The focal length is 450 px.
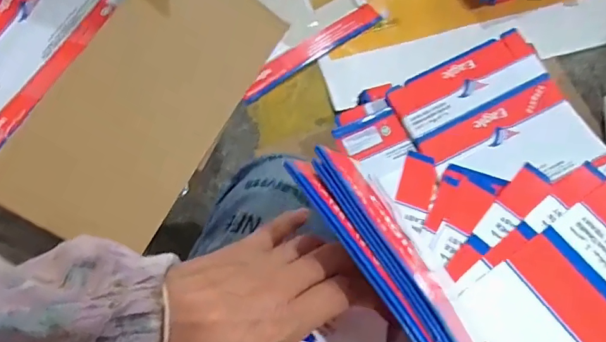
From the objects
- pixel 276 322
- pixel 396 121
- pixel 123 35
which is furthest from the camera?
pixel 396 121

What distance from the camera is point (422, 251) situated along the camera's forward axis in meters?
0.34

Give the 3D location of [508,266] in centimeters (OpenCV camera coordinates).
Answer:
(14.9, 6.9, 32.8)

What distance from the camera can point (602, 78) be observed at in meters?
0.86

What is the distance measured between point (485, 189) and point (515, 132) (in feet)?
1.21

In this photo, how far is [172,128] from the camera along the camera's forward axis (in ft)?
1.84

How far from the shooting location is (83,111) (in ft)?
1.67

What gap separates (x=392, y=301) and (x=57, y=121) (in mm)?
427

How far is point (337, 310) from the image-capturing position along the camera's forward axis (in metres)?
0.24

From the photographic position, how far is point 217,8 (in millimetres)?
557

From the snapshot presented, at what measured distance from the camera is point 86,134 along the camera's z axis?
1.685 ft

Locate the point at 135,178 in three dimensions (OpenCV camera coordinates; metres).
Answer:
(-0.204, 0.010, 0.548)

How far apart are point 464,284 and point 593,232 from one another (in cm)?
11.7

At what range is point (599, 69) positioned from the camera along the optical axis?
858mm

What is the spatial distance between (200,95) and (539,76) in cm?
51.0

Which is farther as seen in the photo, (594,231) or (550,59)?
(550,59)

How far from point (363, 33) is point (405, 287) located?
0.81m

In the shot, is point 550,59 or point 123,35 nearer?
point 123,35

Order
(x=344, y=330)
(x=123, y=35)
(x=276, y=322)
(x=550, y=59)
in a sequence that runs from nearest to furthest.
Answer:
1. (x=276, y=322)
2. (x=344, y=330)
3. (x=123, y=35)
4. (x=550, y=59)

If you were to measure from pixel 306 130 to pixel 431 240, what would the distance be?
571 mm

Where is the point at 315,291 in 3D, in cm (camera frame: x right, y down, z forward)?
(0.7, 6.5, 24.4)

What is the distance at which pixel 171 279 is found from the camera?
0.24 meters

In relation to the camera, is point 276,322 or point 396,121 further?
point 396,121
